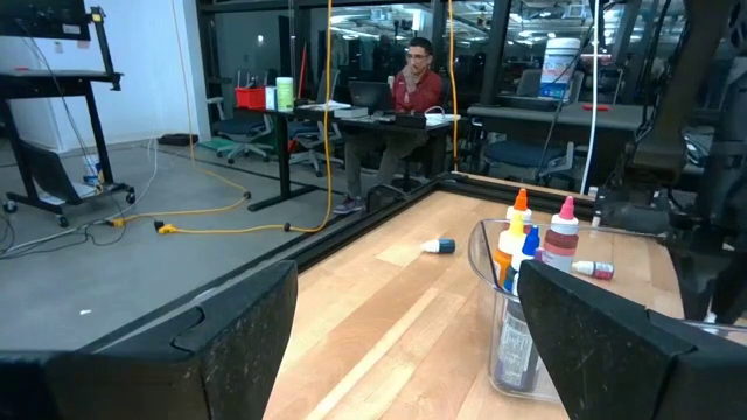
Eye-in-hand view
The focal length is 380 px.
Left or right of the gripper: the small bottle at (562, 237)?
Right
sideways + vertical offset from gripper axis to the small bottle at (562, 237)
Right by 197 millimetres and down by 114 millimetres
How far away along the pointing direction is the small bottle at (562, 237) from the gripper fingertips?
Around 292 millimetres
